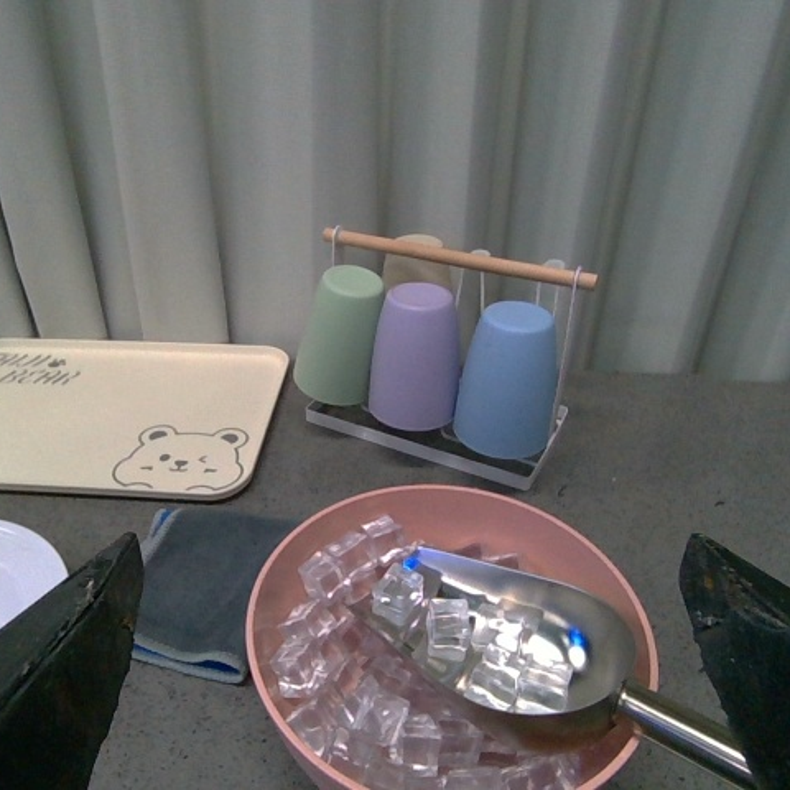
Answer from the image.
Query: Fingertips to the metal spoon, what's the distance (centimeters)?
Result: 23.4 cm
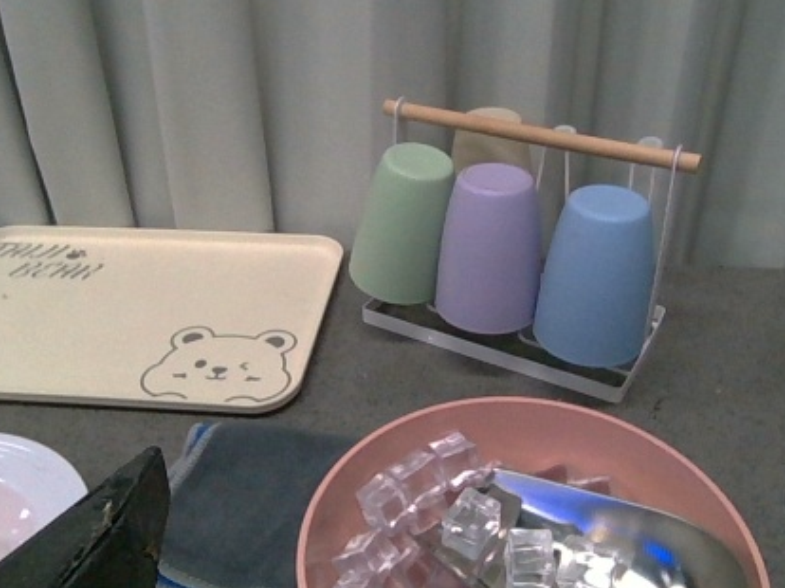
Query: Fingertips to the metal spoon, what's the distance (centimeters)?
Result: 26.1 cm
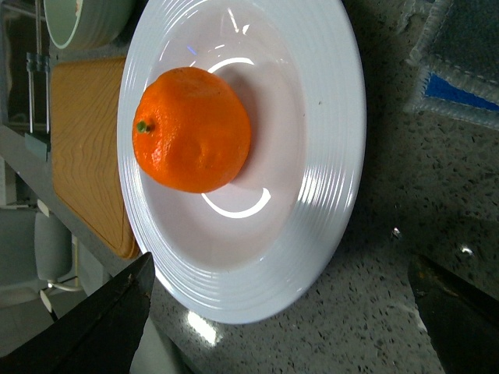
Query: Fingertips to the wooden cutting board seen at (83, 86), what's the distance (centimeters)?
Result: 38.5 cm
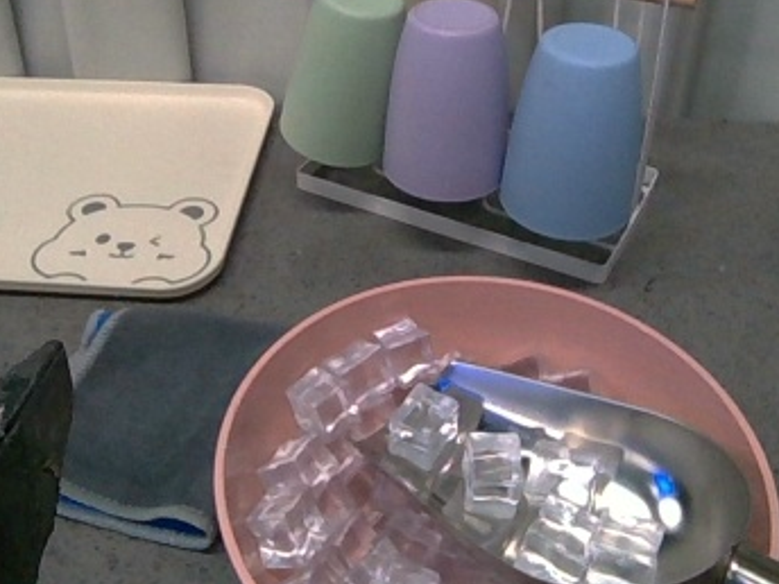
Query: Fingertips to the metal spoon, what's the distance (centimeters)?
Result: 25.7 cm
